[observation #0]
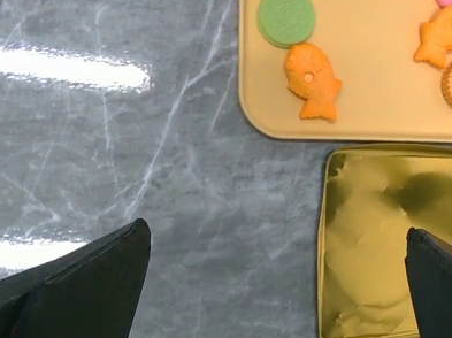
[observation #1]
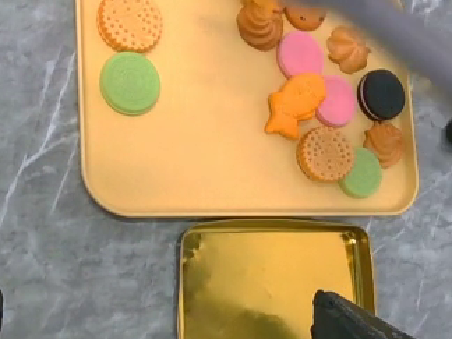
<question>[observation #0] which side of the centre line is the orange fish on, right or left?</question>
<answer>Right</answer>
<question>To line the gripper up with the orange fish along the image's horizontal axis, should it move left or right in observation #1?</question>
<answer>Right</answer>
